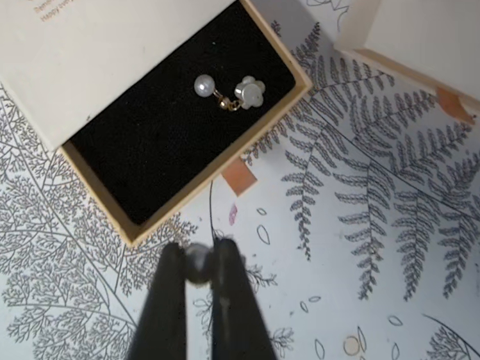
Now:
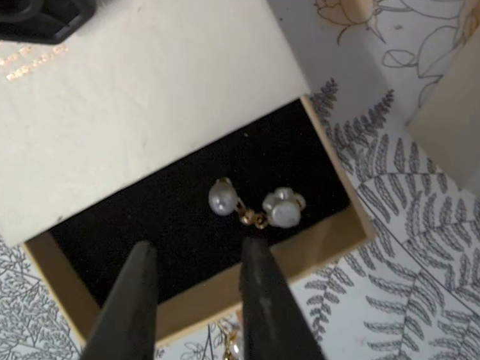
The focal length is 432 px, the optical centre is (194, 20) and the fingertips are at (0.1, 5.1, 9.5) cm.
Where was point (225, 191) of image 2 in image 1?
[206, 80]
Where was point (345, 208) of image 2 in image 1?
[291, 86]
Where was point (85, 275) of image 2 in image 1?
[109, 185]
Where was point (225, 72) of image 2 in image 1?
out of view
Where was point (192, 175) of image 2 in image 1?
[181, 88]
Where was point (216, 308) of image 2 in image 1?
[213, 171]
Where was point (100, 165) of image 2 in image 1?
[113, 71]
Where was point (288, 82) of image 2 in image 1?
out of view
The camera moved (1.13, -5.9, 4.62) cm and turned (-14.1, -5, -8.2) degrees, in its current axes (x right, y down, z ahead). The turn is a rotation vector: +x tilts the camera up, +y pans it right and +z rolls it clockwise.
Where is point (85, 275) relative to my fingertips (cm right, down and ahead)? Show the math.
Match in image 1: (109, 185)
Lens distortion: small
With the camera's turn undone = (109, 185) rotated by (14.1, 5, 8.2) degrees = (138, 60)
Parallax in y = 60 - 275 = -215 px
Pixels from centre = 60 - 20 = 40 px
Depth = (focal length × move down - pixels from centre × move ahead) / parallax = (432 × (-5.9) - 40 × 4.62) / (-215) = (-2548.8 - 184.8) / (-215) = -2733.6 / (-215) = 12.7 cm
Right of the camera ≈ -3.2 cm
Down from the camera ≈ 7.0 cm
From the fingertips = (right, down, depth) - fingertips = (-3.2, 7.0, 12.7) - (0.1, 5.1, 9.5) = (-3.3, 1.9, 3.2) cm
If I closed now, would that point be between the fingertips? no
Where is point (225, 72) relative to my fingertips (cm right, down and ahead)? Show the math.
Match in image 1: out of view, so can't triangulate
Depth by eye ≈ 10.8 cm
Right of the camera = (x - centre x) × depth / focal length = (225 - 194) × 10.8 / 432 = 0.8 cm
Down from the camera = (y - centre y) × depth / focal length = (72 - 20) × 10.8 / 432 = 1.3 cm
From the fingertips = (right, down, depth) - fingertips = (0.8, 1.3, 10.8) - (0.1, 5.1, 9.5) = (0.7, -3.8, 1.3) cm
If I closed now, would that point be between the fingertips? no
